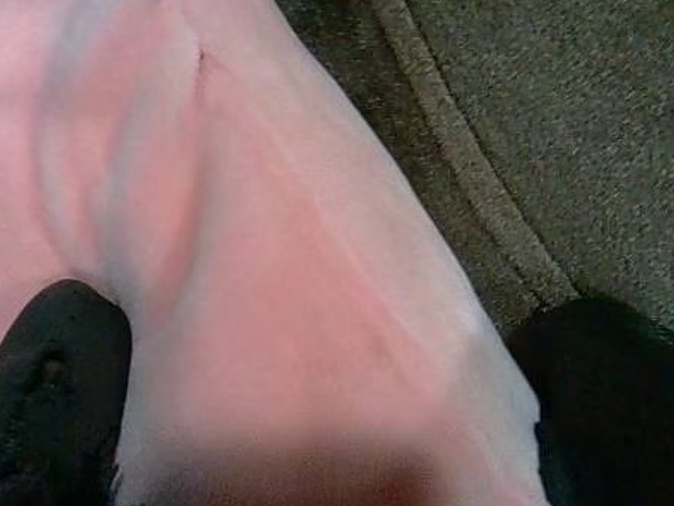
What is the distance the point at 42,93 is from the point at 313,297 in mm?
57

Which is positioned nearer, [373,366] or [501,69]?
[373,366]

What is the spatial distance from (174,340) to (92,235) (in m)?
0.03

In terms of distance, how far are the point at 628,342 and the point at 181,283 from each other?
0.201 ft

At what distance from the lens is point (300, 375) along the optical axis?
0.233 ft

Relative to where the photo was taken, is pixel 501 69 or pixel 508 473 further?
pixel 501 69

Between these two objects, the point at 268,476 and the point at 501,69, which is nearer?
the point at 268,476

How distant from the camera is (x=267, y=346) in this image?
0.07m

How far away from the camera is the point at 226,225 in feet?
0.24

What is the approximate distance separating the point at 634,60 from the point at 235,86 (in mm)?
66

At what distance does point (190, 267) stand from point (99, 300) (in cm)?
2.0

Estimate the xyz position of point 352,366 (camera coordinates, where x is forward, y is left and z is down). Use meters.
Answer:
(0.070, -0.002, 0.013)

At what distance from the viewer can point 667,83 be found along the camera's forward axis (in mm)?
103

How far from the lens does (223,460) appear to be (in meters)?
0.07

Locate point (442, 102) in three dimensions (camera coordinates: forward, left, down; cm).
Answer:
(10.3, -1.7, -2.5)

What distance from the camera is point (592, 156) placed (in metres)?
0.10

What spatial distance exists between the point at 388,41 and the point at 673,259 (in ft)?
0.18

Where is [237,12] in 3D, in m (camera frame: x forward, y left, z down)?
(0.087, 0.014, -0.034)

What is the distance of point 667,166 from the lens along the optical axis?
0.10 m

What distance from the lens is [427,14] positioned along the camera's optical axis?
0.335 ft

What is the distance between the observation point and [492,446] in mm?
71
